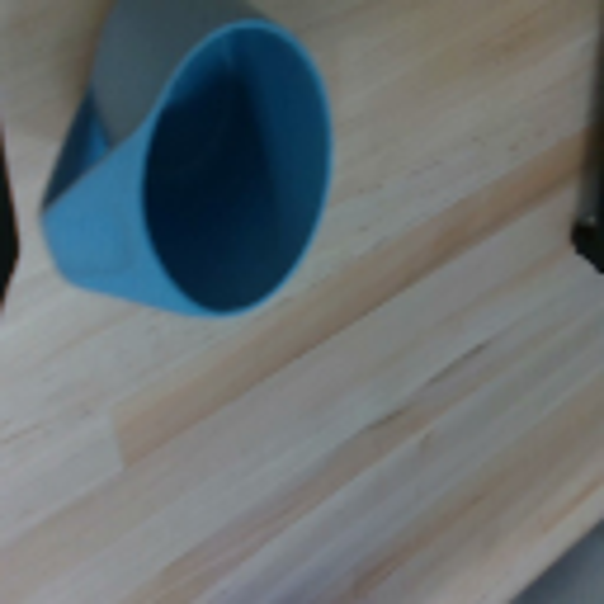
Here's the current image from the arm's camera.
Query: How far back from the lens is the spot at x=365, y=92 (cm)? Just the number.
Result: 36.1
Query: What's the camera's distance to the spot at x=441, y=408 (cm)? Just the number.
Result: 49.1
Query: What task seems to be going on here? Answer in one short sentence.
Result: The gripper may be moving to pick up the blue cup on the wooden surface, though a single photo can't confirm it.
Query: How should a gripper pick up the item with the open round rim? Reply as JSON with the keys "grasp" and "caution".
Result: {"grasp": "Put one finger inside the opening and one outside, then close on the rim wall", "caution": "Grip gently so the thin wall doesn't bend or the item tip over"}
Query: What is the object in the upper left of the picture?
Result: A blue cup
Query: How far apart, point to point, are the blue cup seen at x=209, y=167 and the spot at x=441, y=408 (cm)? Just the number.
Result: 26.9
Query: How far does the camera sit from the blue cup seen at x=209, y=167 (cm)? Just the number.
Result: 32.0
